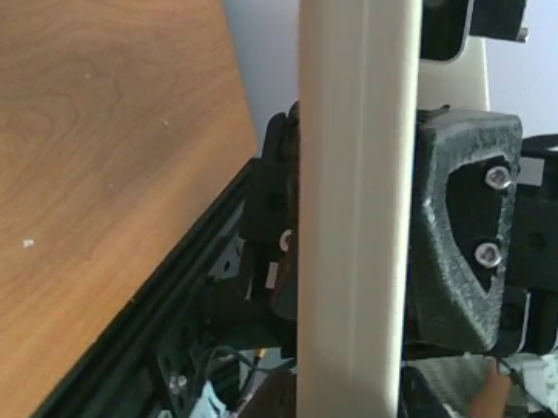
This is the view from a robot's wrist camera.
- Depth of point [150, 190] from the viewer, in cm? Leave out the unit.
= 48.3
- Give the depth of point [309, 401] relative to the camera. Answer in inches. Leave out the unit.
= 3.0
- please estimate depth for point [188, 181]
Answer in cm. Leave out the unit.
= 55.4
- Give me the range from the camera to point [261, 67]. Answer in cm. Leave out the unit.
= 74.8
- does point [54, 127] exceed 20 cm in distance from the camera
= Yes.
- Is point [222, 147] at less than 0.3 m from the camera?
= No.
